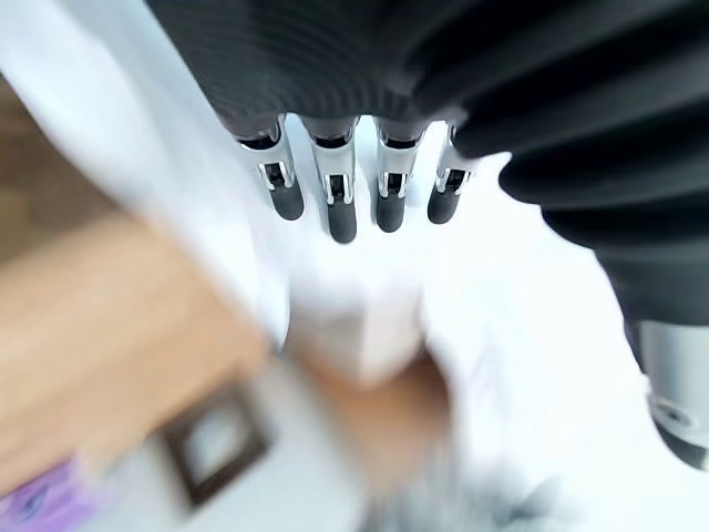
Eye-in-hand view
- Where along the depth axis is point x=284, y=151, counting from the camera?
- Close to 0.122 meters.
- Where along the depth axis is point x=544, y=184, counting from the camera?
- Close to 0.064 meters.
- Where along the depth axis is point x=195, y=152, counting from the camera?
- Close to 0.161 meters.
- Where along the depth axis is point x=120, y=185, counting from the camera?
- Close to 0.159 meters.
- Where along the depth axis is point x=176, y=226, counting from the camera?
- Close to 0.174 meters.
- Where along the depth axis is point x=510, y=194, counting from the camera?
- Close to 0.072 meters.
